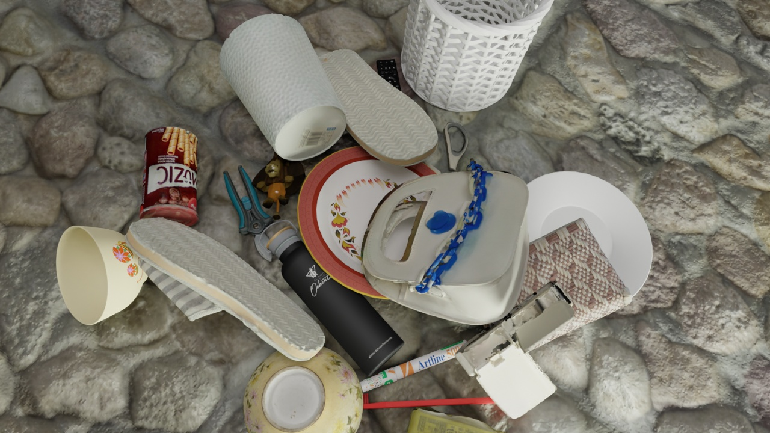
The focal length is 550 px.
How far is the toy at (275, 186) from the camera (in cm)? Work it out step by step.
Edges: (300, 162), (264, 207)
Real size parallel to the image plane: about 7.9 cm
Size in the image = sqrt((300 - 264)^2 + (207 - 162)^2) = 58 px
Distance from the camera = focal length * real size / size in the image = 550 * 7.9 / 58 = 74.9 cm
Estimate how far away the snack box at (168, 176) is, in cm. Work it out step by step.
Edges: (175, 126), (168, 219)
Real size parallel to the image plane: about 12.4 cm
Size in the image = sqrt((175 - 168)^2 + (219 - 126)^2) = 93 px
Distance from the camera = focal length * real size / size in the image = 550 * 12.4 / 93 = 73.3 cm
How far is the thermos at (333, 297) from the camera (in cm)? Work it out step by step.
Edges: (267, 226), (387, 361)
Real size parallel to the image plane: about 22.9 cm
Size in the image = sqrt((387 - 267)^2 + (361 - 226)^2) = 181 px
Distance from the camera = focal length * real size / size in the image = 550 * 22.9 / 181 = 69.6 cm
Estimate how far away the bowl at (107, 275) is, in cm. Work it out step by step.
Edges: (93, 227), (93, 324)
Real size parallel to the image plane: about 12.0 cm
Size in the image = 324 - 227 = 97 px
Distance from the camera = focal length * real size / size in the image = 550 * 12.0 / 97 = 68.0 cm
